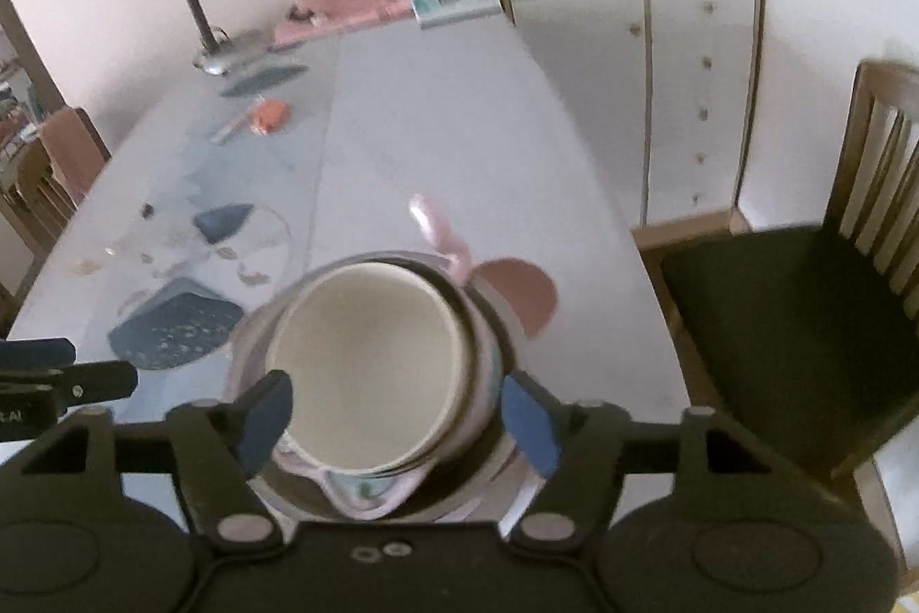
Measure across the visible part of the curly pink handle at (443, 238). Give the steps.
True size ~ 5.6 cm
Edge pixels: (415, 196), (469, 277)
Size in the image = sqrt((469 - 415)**2 + (277 - 196)**2) = 97 px
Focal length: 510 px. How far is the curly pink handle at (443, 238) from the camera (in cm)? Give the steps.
Depth = focal length * true size / size in the image = 510 * 5.6 / 97 = 29.4 cm
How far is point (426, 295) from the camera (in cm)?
25.6
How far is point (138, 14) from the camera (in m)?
1.145
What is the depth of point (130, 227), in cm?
66.0
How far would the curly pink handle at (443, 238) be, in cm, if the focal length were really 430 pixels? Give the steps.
Depth = focal length * true size / size in the image = 430 * 5.6 / 97 = 24.8 cm
